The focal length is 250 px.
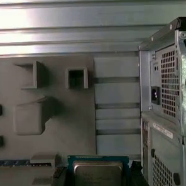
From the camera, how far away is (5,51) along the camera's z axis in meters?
0.381

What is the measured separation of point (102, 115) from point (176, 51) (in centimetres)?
19.1

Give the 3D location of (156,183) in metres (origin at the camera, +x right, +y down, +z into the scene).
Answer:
(0.076, 0.108, 0.305)

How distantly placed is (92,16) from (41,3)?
0.083 m

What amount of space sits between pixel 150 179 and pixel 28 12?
11.76 inches

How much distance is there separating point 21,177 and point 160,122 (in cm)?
22.7

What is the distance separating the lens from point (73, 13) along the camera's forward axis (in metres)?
0.379

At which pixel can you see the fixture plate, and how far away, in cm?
[21,120], 23.8 cm

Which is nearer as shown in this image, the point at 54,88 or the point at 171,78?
the point at 171,78

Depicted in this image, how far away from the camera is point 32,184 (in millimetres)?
362

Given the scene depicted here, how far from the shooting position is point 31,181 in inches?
15.04

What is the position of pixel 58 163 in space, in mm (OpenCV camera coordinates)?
(-53, 106, 381)

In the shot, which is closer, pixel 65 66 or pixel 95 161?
pixel 95 161

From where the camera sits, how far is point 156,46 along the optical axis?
0.322 metres

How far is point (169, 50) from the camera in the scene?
0.284 meters

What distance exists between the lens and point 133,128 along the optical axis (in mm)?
390

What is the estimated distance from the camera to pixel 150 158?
0.329 m

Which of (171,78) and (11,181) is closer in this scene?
(171,78)
